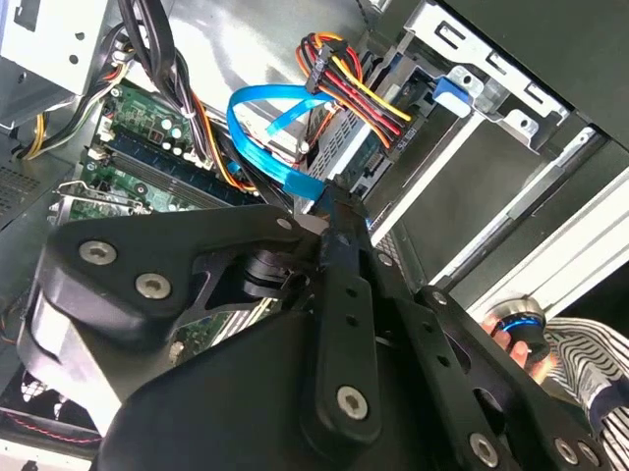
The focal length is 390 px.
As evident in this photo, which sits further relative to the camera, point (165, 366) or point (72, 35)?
point (72, 35)

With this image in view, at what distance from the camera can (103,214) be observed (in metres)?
0.36

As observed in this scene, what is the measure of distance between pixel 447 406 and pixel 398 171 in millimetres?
140

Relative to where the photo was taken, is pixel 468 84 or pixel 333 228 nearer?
pixel 333 228

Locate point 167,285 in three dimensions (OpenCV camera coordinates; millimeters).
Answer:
(-27, 10, 73)

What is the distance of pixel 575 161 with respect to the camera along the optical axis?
0.572 feet

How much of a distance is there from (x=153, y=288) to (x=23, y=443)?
32.6 cm

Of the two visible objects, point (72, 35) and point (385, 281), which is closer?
point (385, 281)

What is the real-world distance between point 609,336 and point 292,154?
24.66 inches

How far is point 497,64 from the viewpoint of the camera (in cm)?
15.1

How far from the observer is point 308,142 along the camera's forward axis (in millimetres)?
264

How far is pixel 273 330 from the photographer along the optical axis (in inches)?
3.11

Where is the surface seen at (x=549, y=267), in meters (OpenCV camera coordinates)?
(0.266, 0.038, 0.433)

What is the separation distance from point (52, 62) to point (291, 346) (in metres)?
0.15

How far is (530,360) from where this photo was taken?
0.45 metres

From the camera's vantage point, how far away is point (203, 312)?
0.10 meters

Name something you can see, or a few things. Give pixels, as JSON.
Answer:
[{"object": "flat blue cable", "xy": [240, 133]}]

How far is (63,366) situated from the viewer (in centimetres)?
7.0
